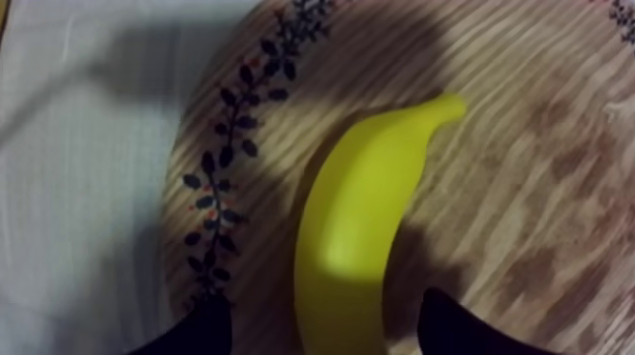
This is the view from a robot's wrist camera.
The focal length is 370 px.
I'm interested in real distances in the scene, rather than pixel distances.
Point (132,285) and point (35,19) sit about 17.1 centimetres from each other.
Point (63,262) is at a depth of 17.7 centimetres.
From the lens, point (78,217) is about 17.3 centimetres away.
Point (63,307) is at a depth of 18.2 centimetres.
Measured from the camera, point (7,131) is 16.5 centimetres away.
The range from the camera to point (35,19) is 15.5 centimetres.
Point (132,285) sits 17.7 centimetres from the camera.
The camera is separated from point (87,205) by 17.1 centimetres.
